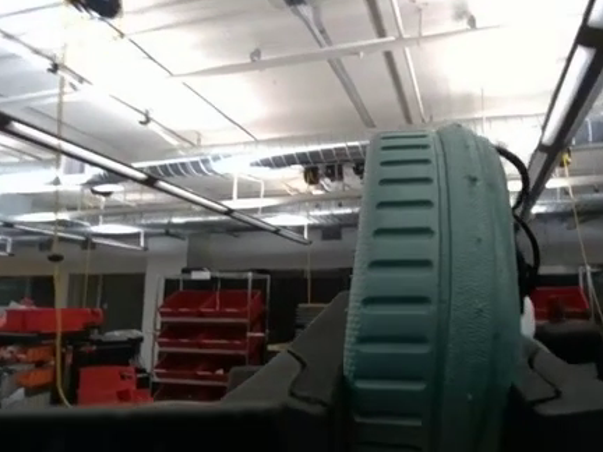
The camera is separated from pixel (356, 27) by 9 ft.
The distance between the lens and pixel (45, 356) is 8 ft.
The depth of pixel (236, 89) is 11 ft.
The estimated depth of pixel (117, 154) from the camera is 14 ft.
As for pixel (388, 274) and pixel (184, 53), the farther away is pixel (184, 53).
